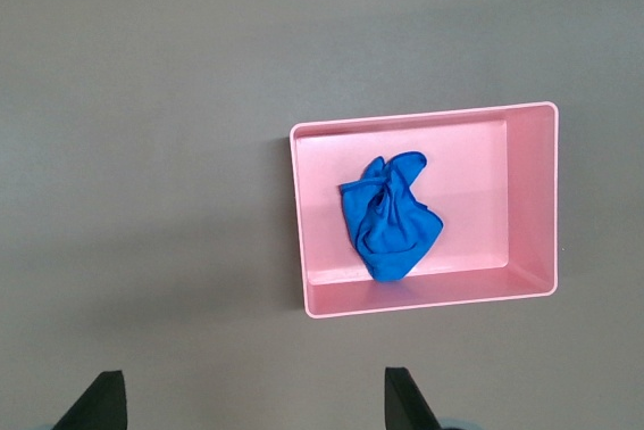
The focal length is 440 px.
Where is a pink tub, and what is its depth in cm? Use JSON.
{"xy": [532, 203], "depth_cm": 57.9}
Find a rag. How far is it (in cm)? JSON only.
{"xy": [391, 215], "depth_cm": 60.2}
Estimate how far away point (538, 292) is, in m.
0.558
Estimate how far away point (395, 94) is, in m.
0.604
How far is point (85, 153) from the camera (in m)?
0.609
